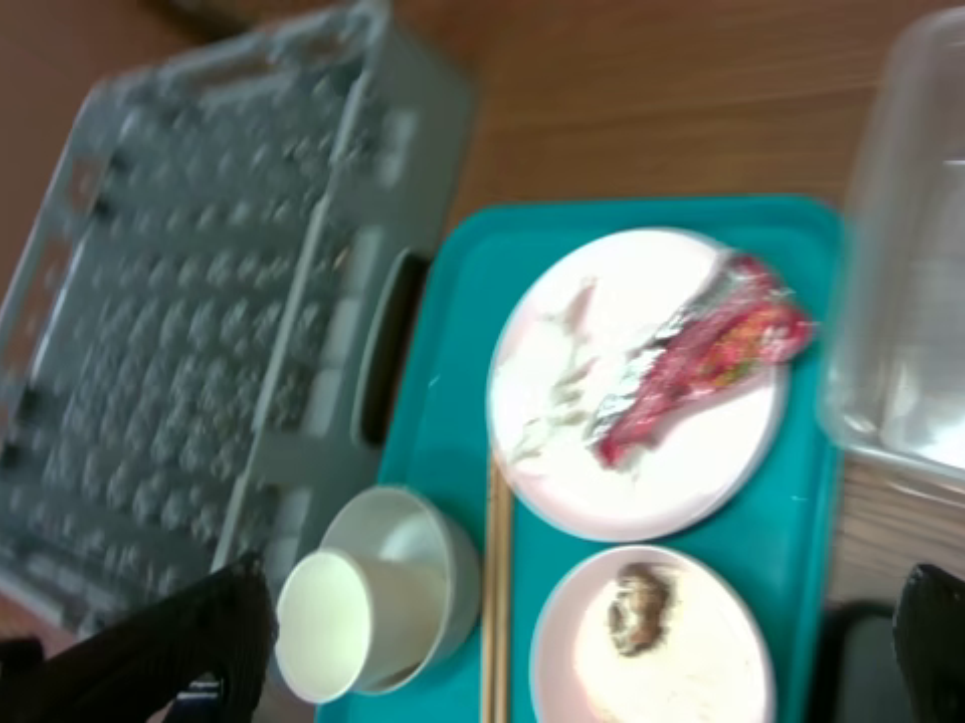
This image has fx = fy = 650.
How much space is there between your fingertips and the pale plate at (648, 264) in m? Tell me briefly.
0.328 metres.
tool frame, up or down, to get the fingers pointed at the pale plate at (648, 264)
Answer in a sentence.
Go down.
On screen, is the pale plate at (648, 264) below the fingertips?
No.
